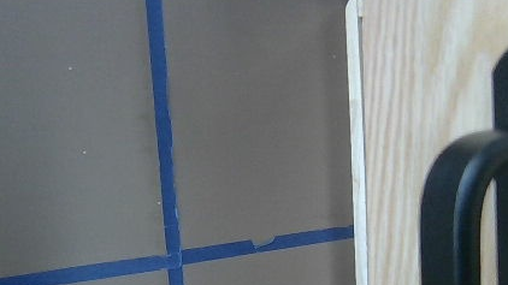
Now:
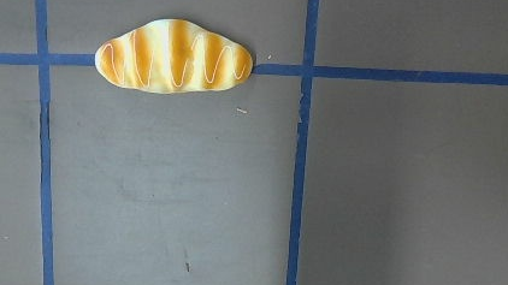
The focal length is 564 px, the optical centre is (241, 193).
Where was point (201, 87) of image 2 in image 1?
out of view
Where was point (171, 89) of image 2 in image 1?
out of view
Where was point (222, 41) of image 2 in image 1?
out of view
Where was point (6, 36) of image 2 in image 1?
out of view
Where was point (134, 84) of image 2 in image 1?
out of view
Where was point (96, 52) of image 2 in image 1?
out of view
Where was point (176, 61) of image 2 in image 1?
out of view
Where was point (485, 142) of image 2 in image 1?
out of view
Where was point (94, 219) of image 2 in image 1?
out of view
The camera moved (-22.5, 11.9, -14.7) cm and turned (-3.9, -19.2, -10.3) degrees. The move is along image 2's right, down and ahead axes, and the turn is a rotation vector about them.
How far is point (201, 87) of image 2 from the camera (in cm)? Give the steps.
Match in image 1: out of view, so can't triangulate
Depth by eye ≈ 48.6 cm
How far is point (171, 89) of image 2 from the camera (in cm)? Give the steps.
Match in image 1: out of view, so can't triangulate
Depth by eye ≈ 48.5 cm
